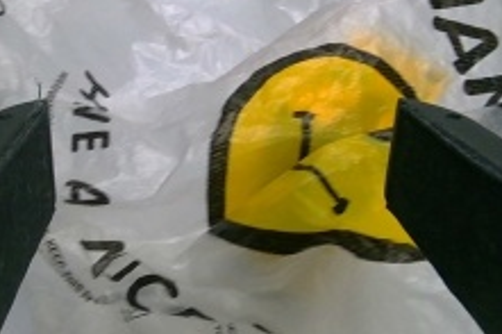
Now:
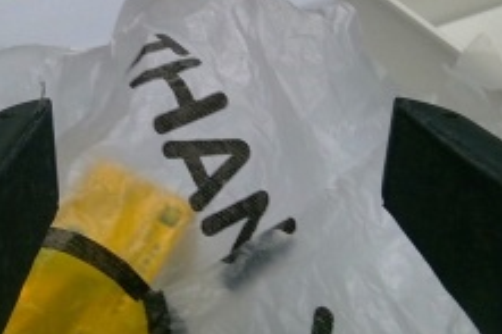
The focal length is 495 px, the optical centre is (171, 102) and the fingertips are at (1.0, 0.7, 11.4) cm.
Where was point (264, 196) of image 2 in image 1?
out of view
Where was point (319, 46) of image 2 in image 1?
out of view
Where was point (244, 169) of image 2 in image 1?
[492, 54]
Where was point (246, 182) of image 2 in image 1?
[493, 65]
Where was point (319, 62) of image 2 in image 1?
out of view
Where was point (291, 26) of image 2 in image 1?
out of view
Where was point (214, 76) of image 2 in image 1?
out of view
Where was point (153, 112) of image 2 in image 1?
out of view
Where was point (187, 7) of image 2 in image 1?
out of view
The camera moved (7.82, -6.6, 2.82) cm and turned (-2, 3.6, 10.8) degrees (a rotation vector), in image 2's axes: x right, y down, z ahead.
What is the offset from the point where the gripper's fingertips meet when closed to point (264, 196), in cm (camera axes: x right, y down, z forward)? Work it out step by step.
In image 1: out of view, so can't triangulate
Depth by eye ≈ 15.5 cm
Right of the camera = (x - centre x) × depth / focal length = (264 - 171) × 15.5 / 495 = 2.9 cm
Down from the camera = (y - centre y) × depth / focal length = (196 - 102) × 15.5 / 495 = 2.9 cm
From the fingertips = (right, down, depth) - fingertips = (2.9, 2.9, 15.5) - (1.0, 0.7, 11.4) = (1.9, 2.2, 4.1) cm
Would the fingertips close on that exact spot? no
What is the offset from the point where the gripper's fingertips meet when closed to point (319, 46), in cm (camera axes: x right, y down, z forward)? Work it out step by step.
In image 1: out of view, so can't triangulate
Depth by eye ≈ 18.6 cm
Right of the camera = (x - centre x) × depth / focal length = (319 - 171) × 18.6 / 495 = 5.6 cm
Down from the camera = (y - centre y) × depth / focal length = (46 - 102) × 18.6 / 495 = -2.1 cm
From the fingertips = (right, down, depth) - fingertips = (5.6, -2.1, 18.6) - (1.0, 0.7, 11.4) = (4.6, -2.8, 7.2) cm
Would the fingertips close on that exact spot? no
